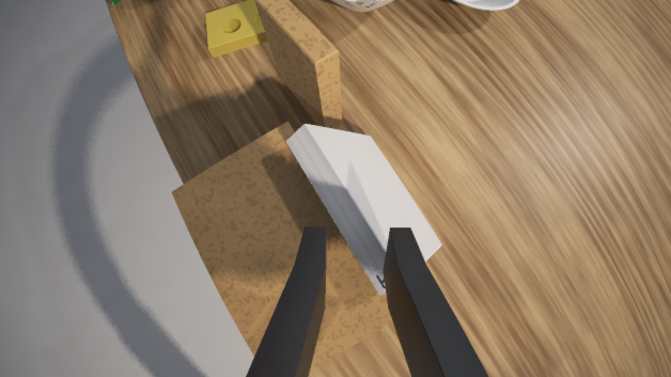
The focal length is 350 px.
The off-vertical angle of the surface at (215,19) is 90 deg.
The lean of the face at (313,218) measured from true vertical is 90 deg.
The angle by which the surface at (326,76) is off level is 90 deg.
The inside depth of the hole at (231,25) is 7 mm.
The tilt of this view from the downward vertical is 14 deg.
